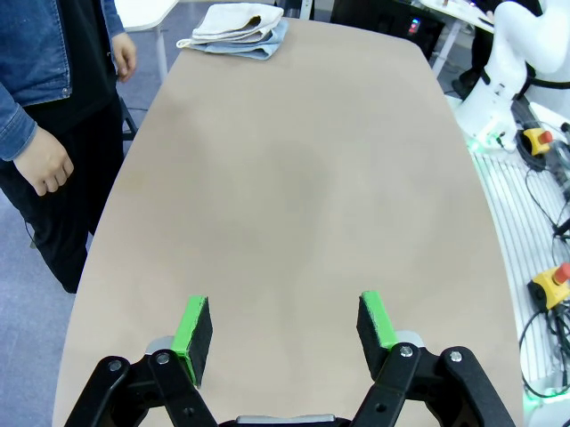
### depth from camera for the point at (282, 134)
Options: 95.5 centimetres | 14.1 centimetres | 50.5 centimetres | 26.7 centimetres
50.5 centimetres

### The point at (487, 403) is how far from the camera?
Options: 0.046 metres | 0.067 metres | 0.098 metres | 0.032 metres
0.067 metres

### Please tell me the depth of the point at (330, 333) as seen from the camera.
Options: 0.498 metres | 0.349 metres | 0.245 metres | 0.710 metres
0.349 metres

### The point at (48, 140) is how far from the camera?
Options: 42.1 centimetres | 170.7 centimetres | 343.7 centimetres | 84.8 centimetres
42.1 centimetres

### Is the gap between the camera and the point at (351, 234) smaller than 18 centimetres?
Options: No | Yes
No

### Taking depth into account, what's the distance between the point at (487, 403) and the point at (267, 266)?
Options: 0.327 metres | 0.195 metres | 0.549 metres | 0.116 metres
0.327 metres

